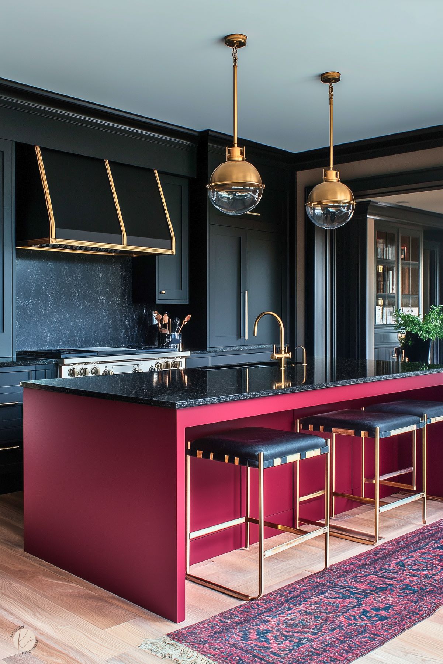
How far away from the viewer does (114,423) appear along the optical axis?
2613 millimetres

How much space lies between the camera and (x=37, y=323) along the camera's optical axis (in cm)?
482

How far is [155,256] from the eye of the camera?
524 cm

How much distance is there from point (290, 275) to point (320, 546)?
132 inches

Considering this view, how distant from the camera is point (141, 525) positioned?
2490mm

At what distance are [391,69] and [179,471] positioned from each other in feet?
9.62

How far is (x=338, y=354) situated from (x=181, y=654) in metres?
4.86

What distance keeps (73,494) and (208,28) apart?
2.50m

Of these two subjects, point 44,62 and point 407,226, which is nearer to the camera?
point 44,62

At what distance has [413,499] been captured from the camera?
346 cm

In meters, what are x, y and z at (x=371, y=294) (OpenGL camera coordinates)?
(1.92, 0.48, -8.05)

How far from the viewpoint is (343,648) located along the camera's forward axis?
2.16 metres

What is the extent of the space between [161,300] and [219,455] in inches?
112

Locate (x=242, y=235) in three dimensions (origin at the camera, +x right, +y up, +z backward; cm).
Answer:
(19, 87, -566)

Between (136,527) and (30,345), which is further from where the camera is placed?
(30,345)

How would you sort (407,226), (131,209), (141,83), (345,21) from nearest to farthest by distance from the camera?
1. (345,21)
2. (141,83)
3. (131,209)
4. (407,226)

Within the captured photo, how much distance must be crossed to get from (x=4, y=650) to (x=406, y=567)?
175 centimetres

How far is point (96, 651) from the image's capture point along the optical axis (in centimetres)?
213

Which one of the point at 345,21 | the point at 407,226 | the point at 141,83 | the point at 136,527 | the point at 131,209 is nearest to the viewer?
the point at 136,527

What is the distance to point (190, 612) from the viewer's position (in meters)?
2.43

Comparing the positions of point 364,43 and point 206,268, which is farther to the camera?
point 206,268

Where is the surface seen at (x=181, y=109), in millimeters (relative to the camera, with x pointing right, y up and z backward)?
(-300, 1665, -4707)

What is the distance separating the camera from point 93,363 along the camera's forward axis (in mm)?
4438
